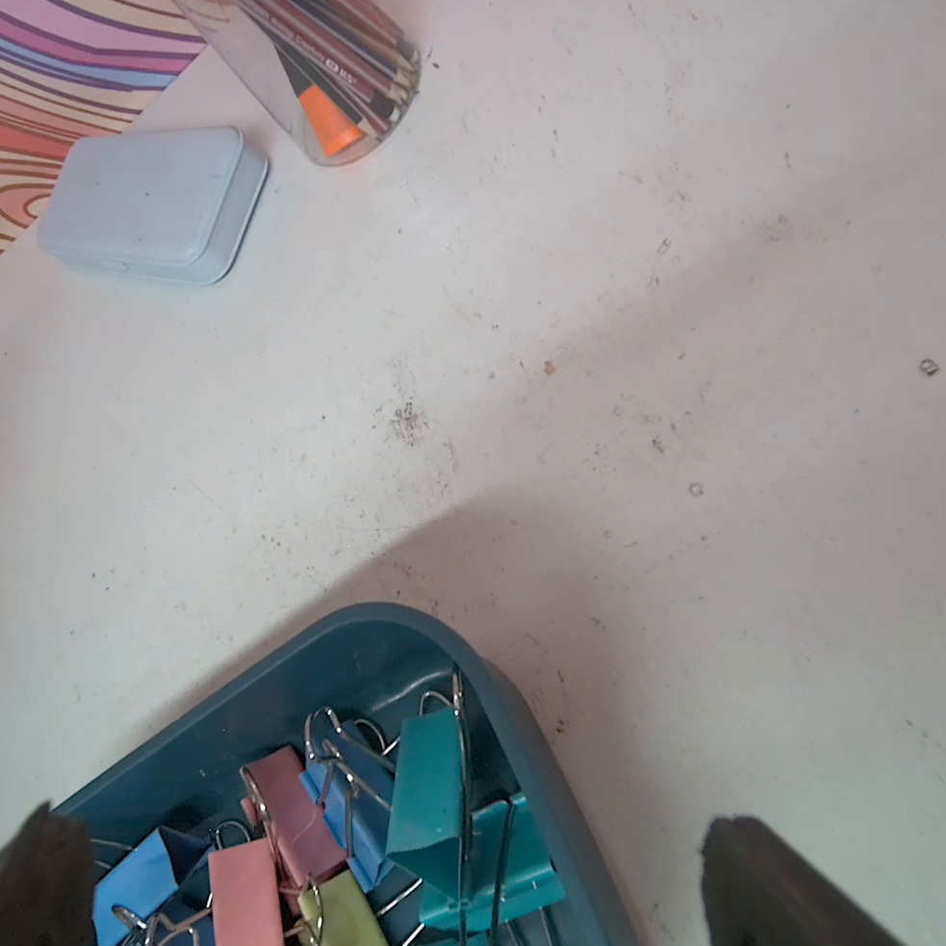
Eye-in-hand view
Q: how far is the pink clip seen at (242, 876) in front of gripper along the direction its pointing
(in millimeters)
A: 106 mm
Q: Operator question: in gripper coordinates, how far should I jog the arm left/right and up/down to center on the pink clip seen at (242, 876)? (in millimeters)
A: 69 mm to the left, 161 mm down
